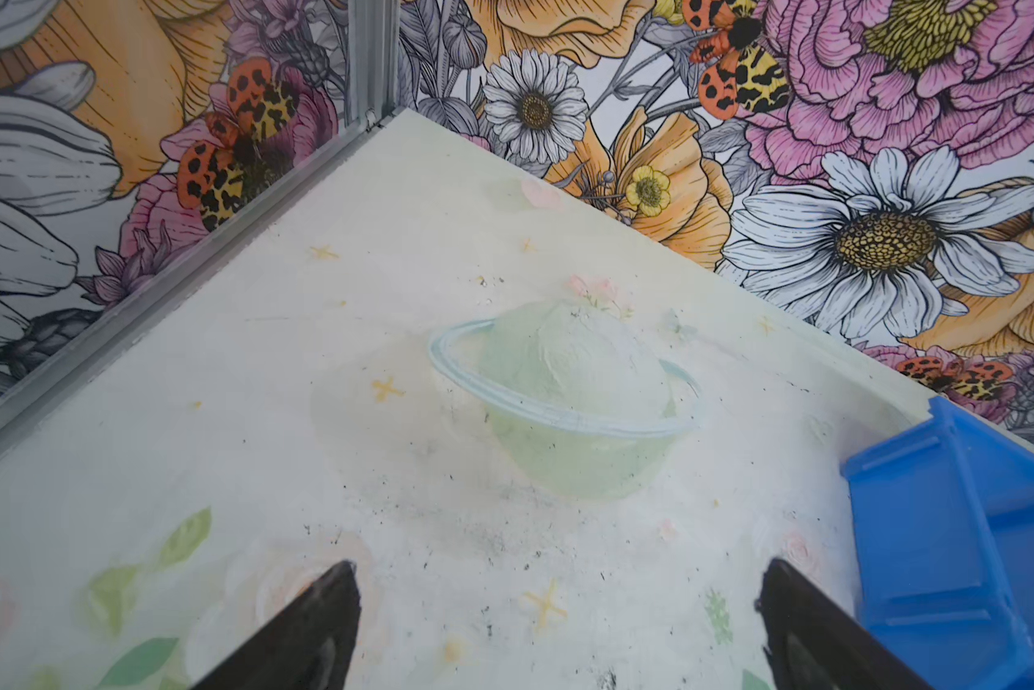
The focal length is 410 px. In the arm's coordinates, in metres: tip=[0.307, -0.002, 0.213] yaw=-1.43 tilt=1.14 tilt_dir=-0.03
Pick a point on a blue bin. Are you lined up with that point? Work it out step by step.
Blue bin: at (994, 602)
Going straight down, the gripper lands at: (441, 651)
Gap right in the image ≈ 0.342 m
Gap up in the image ≈ 0.021 m
Image right, in the arm's axes = (cos(yaw), sin(yaw)) = (cos(-1.43), sin(-1.43)) = (0.140, -0.990)
Image up, in the arm's axes = (-sin(yaw), cos(yaw)) = (0.990, 0.140)
Move = gap right * image right + gap up * image up = 0.342 * (0.140, -0.990) + 0.021 * (0.990, 0.140) = (0.069, -0.336) m
Goal = tip + move = (0.307, -0.002) + (0.069, -0.336) = (0.376, -0.338) m
Length of the move = sqrt(0.069^2 + (-0.336)^2) = 0.343 m
Lined up (within 0.02 m)? 0.343 >= 0.02, so no
